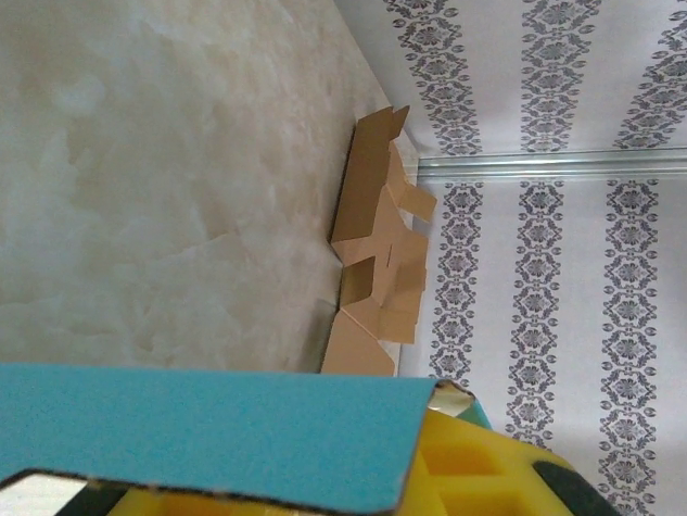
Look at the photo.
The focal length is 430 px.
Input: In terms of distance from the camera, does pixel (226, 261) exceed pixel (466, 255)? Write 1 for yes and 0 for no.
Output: 0
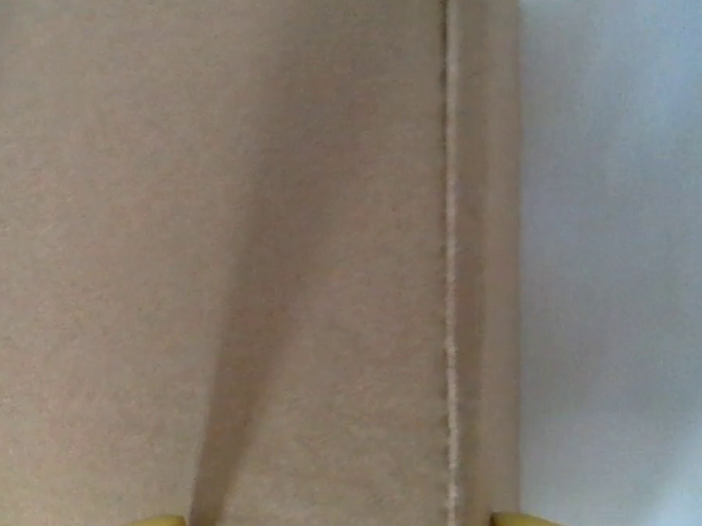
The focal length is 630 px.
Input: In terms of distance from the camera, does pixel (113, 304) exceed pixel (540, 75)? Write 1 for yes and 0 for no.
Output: 0
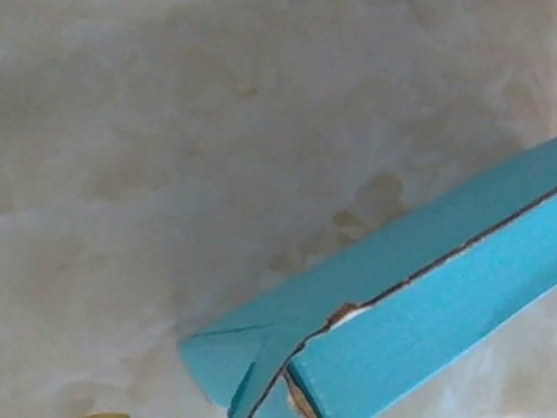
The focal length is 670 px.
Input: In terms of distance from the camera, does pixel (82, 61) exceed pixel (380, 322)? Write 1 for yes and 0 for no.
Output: 1
